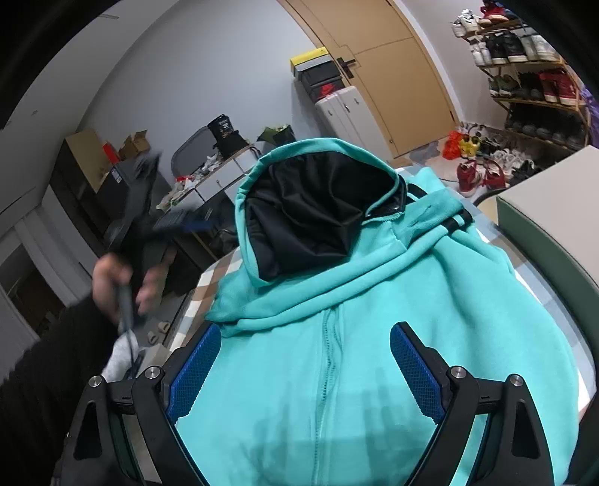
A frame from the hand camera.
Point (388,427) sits 13.2 cm from the camera.
